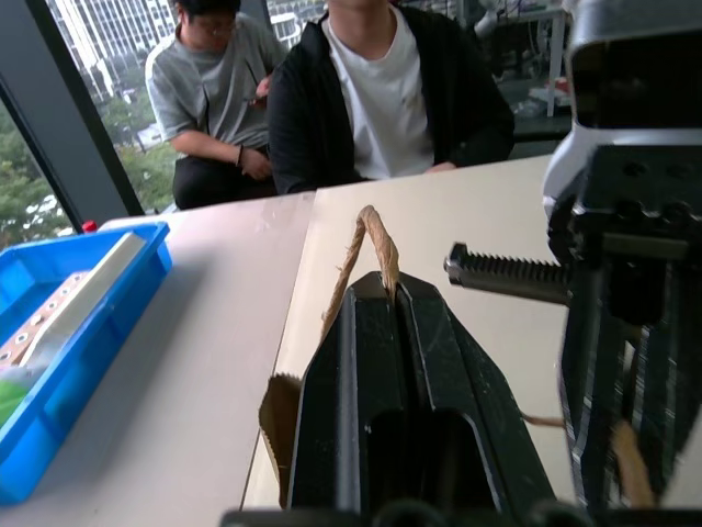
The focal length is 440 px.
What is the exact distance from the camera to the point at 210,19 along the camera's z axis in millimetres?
1051

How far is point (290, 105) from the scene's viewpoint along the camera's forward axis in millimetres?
866

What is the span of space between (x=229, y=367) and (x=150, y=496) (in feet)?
0.39

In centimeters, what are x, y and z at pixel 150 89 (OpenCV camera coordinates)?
(-51.5, -47.4, 113.0)

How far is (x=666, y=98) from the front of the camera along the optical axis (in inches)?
4.38

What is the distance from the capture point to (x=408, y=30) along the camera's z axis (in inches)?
34.12

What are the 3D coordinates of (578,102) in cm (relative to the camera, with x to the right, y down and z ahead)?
(6.7, -4.9, 12.6)

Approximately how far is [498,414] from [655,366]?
5.3cm

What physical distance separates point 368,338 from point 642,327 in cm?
6.9

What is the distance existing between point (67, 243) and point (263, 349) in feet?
1.14

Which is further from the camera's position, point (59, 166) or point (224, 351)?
point (59, 166)

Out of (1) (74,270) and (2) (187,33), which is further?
(2) (187,33)

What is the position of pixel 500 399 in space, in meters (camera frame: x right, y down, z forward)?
(0.022, 0.019, 0.063)

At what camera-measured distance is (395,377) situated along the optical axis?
62 millimetres

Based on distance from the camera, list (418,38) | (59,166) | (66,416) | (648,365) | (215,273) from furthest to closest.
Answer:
(59,166)
(418,38)
(215,273)
(66,416)
(648,365)

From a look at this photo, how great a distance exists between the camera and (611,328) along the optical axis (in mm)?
97

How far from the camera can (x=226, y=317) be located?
458 millimetres

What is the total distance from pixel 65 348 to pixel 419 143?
73.7cm

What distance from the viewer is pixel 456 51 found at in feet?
2.87

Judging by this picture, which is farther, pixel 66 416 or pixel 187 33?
pixel 187 33

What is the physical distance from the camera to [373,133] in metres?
0.88

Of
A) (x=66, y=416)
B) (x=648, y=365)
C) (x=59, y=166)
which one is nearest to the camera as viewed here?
(x=648, y=365)
